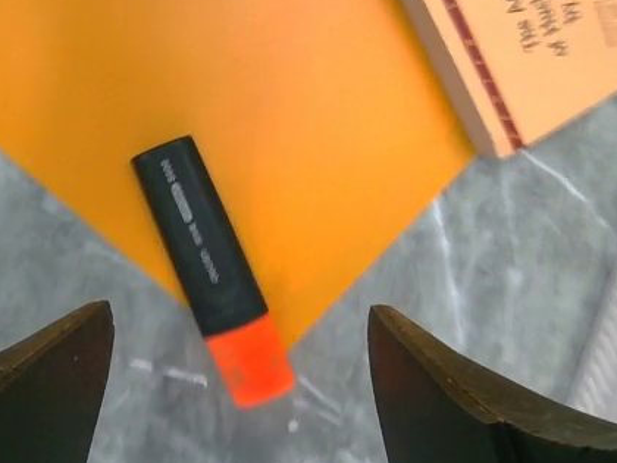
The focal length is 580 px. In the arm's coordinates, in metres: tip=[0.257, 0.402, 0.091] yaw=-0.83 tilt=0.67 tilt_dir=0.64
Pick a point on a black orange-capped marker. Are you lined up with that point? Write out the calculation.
Black orange-capped marker: pixel (218, 281)
Where the gripper would land if lowered vertically: (230, 258)
Gap right in the image ≈ -0.004 m
Gap up in the image ≈ -0.009 m
Image right, in the arm's axes = (cos(yaw), sin(yaw)) = (cos(-0.83), sin(-0.83)) = (0.675, -0.738)
Image up, in the arm's axes = (-sin(yaw), cos(yaw)) = (0.738, 0.675)
Move = gap right × image right + gap up × image up = -0.004 × (0.675, -0.738) + (-0.009) × (0.738, 0.675) = (-0.009, -0.003) m
Target = tip + move = (0.257, 0.402) + (-0.009, -0.003) = (0.248, 0.399) m
Length of the move = √((-0.009)² + (-0.003)²) = 0.009 m
Lined up (within 0.02 m)? 0.009 < 0.02, so yes
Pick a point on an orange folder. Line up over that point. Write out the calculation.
Orange folder: pixel (93, 28)
Where the gripper would land if lowered vertically: (230, 258)
Gap right in the image ≈ -0.048 m
Gap up in the image ≈ 0.081 m
Image right, in the arm's axes = (cos(yaw), sin(yaw)) = (cos(-0.83), sin(-0.83)) = (0.675, -0.738)
Image up, in the arm's axes = (-sin(yaw), cos(yaw)) = (0.738, 0.675)
Move = gap right × image right + gap up × image up = -0.048 × (0.675, -0.738) + 0.081 × (0.738, 0.675) = (0.027, 0.090) m
Target = tip + move = (0.257, 0.402) + (0.027, 0.090) = (0.284, 0.492) m
Length of the move = √(0.027² + 0.090²) = 0.094 m
Lined up before moving (within 0.02 m)? 0.094 ≥ 0.02, so no
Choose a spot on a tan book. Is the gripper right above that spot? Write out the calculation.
Tan book: pixel (547, 2)
Where the gripper would land if lowered vertically: (230, 258)
Gap right in the image ≈ 0.108 m
Gap up in the image ≈ 0.088 m
Image right, in the arm's axes = (cos(yaw), sin(yaw)) = (cos(-0.83), sin(-0.83)) = (0.675, -0.738)
Image up, in the arm's axes = (-sin(yaw), cos(yaw)) = (0.738, 0.675)
Move = gap right × image right + gap up × image up = 0.108 × (0.675, -0.738) + 0.088 × (0.738, 0.675) = (0.138, -0.020) m
Target = tip + move = (0.257, 0.402) + (0.138, -0.020) = (0.395, 0.382) m
Length of the move = √(0.138² + (-0.020)²) = 0.139 m
Lined up (within 0.02 m)? 0.139 ≥ 0.02, so no
